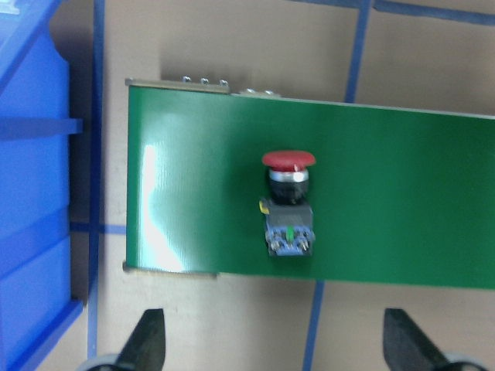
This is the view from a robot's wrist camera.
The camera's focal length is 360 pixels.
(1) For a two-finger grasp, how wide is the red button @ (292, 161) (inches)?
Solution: I'd estimate 0.6 inches.
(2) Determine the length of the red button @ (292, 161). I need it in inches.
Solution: around 1.7 inches
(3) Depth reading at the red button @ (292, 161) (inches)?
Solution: Looks like 11.0 inches.
